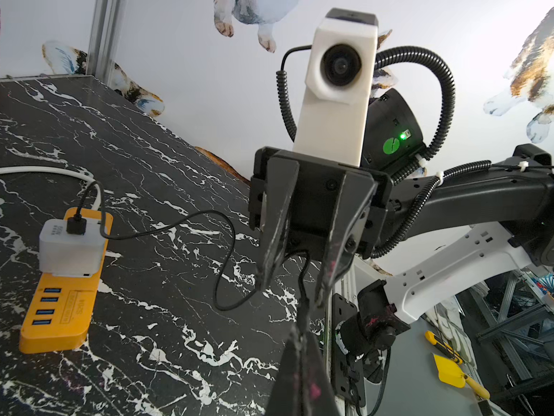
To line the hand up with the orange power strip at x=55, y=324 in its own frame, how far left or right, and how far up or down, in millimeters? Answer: Left by 243 millimeters / down by 114 millimeters.
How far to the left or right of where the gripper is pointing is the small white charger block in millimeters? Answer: Left by 245 millimeters.
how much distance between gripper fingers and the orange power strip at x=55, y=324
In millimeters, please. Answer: 287 millimeters.
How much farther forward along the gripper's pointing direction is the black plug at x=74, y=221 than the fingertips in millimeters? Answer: 151 millimeters.
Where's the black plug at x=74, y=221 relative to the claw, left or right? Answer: Left.
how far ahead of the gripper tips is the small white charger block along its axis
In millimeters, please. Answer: 143 millimeters.
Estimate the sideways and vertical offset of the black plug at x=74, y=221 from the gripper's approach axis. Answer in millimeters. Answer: Left by 231 millimeters / down by 33 millimeters.
